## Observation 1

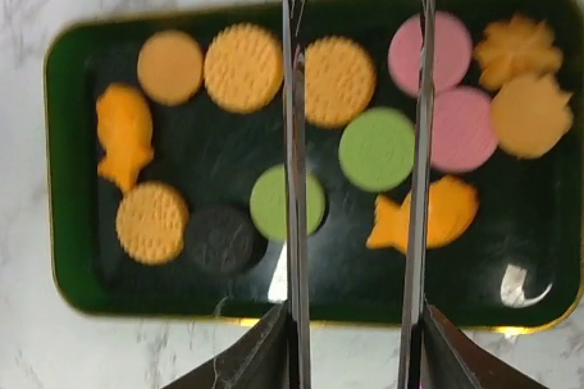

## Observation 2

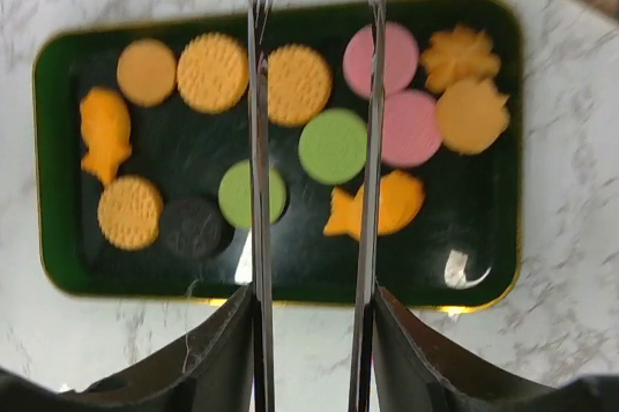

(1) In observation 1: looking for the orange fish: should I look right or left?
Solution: left
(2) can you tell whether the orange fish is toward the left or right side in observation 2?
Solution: left
